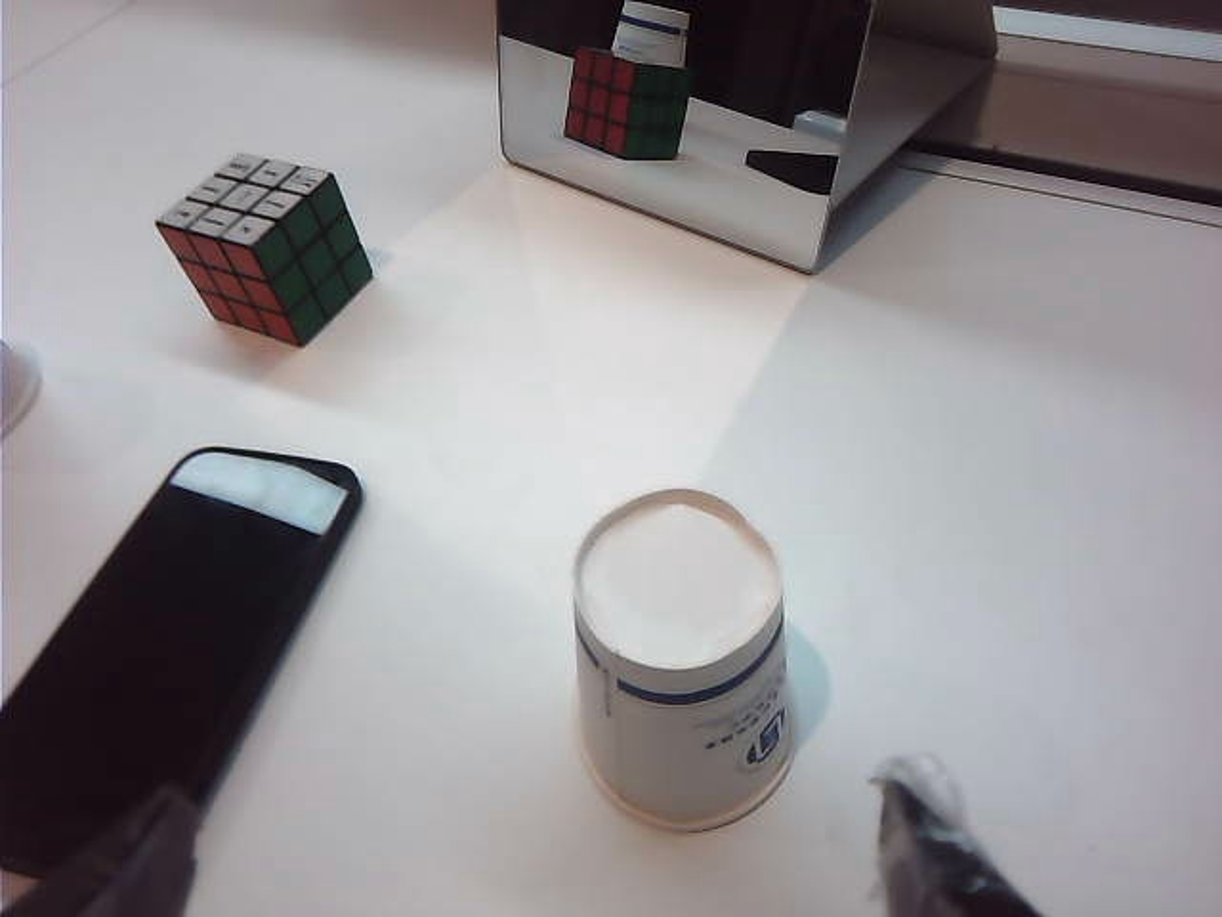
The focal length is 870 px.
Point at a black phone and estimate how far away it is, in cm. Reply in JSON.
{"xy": [161, 640], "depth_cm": 30.3}
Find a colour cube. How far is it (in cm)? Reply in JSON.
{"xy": [268, 243], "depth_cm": 36.8}
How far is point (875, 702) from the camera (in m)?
0.279
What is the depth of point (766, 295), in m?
0.401
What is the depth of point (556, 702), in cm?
28.8
